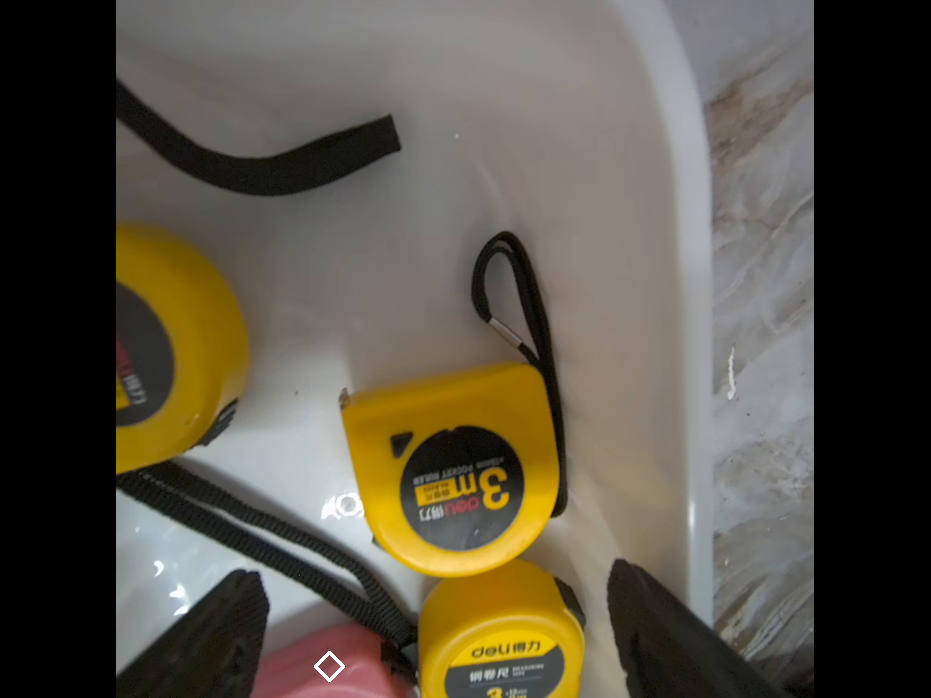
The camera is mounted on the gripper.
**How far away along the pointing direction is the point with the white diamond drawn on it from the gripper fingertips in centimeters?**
1.6 centimeters

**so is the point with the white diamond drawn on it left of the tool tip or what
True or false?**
True

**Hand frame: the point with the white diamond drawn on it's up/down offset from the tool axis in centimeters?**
Down: 6.0 centimeters

